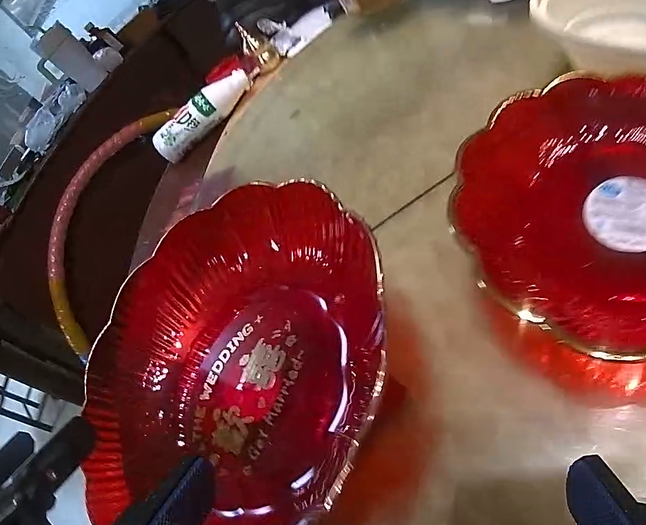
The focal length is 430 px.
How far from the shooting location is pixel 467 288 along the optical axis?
221 mm

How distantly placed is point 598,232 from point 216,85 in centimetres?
47.8

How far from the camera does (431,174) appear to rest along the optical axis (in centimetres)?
27.8

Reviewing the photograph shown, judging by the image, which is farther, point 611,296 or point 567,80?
point 567,80

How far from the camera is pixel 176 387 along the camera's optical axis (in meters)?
0.246

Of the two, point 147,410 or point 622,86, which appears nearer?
point 622,86

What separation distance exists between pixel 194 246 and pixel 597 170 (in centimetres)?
23.0

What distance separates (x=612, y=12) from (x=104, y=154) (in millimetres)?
1150

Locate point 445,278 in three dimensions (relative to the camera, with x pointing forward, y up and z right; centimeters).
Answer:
(23.1, -0.8, 6.8)

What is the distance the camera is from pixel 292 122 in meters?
0.414

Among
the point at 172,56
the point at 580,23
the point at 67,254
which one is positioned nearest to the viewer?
the point at 580,23

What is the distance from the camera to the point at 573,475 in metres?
0.088

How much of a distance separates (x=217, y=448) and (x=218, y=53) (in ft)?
4.571

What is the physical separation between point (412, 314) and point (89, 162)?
3.594 ft

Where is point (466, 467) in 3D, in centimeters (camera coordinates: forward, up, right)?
(17.1, -9.3, 6.5)

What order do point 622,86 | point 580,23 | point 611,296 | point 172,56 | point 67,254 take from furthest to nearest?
point 172,56
point 67,254
point 580,23
point 622,86
point 611,296

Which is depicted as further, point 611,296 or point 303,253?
point 303,253

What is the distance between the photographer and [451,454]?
17.8 centimetres

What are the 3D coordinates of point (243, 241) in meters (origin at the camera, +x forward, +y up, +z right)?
(0.248, 0.013, -0.047)

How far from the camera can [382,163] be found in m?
0.310

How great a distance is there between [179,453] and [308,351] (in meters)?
0.101

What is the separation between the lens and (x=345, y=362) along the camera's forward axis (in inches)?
7.62

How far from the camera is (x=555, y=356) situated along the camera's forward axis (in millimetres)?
176
